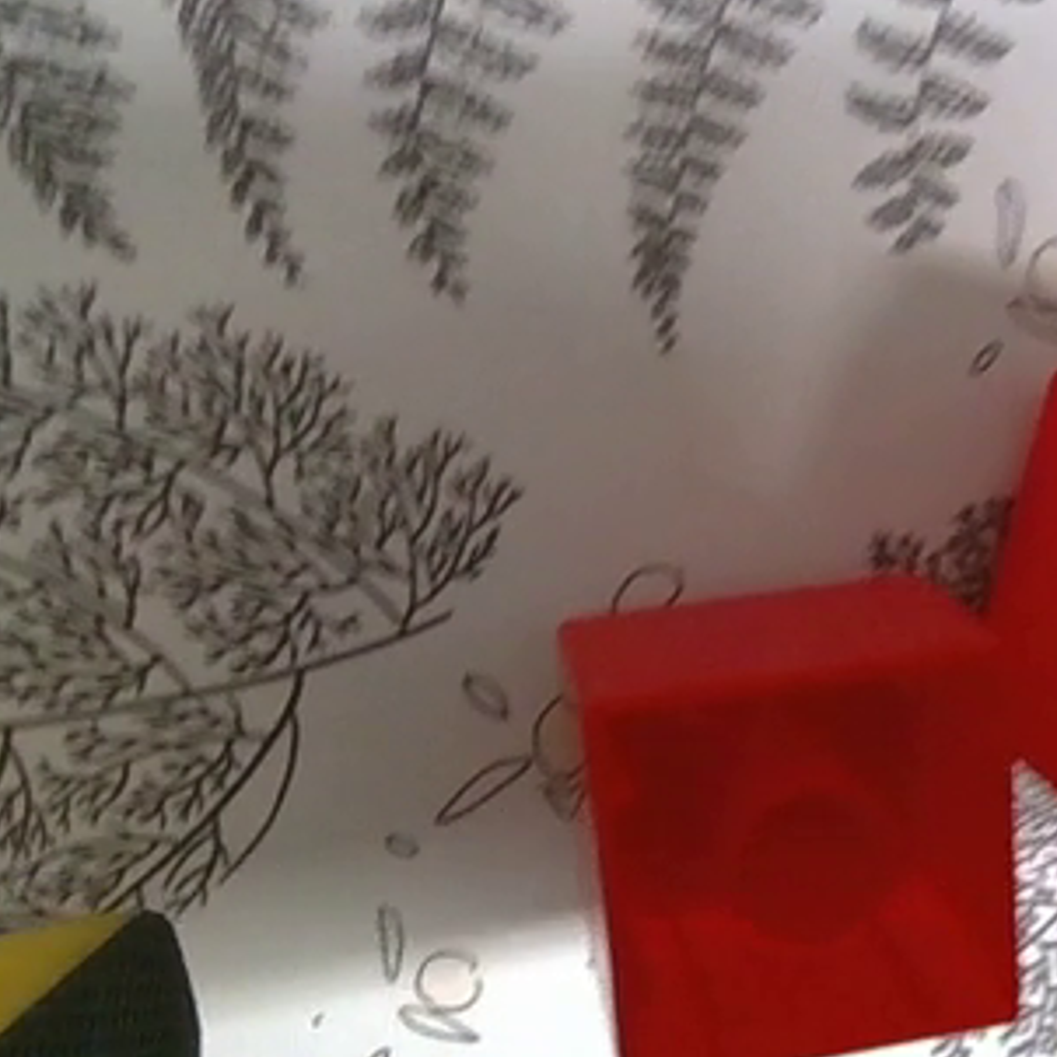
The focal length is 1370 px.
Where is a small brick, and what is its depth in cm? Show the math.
Pixel: (792, 824)
Opposite edges: (775, 592), (839, 1056)
Span in the image = √((839 - 775)² + (1056 - 592)²) = 468 px
True span ≈ 3.6 cm
Distance = focal length × true span / span in the image = 1370 × 3.6 / 468 = 10.5 cm
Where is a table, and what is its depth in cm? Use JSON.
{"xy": [75, 159], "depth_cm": 10.3}
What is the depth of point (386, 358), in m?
0.110
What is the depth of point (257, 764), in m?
0.114
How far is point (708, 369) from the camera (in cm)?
11.5
